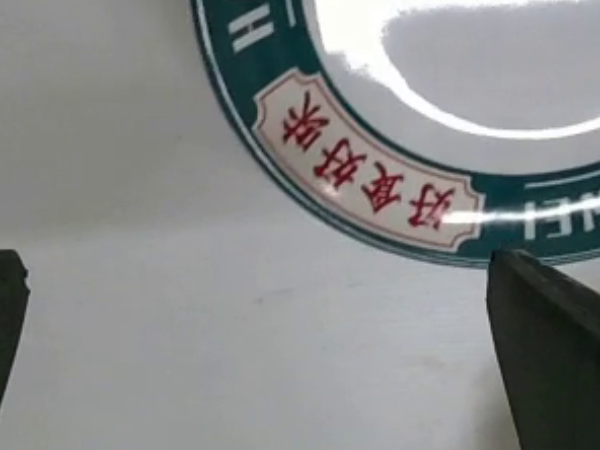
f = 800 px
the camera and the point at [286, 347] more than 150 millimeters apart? yes
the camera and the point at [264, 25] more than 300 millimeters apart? no
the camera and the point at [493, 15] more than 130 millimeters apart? yes
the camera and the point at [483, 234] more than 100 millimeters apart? yes
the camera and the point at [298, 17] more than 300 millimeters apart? no
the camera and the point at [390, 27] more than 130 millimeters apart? yes
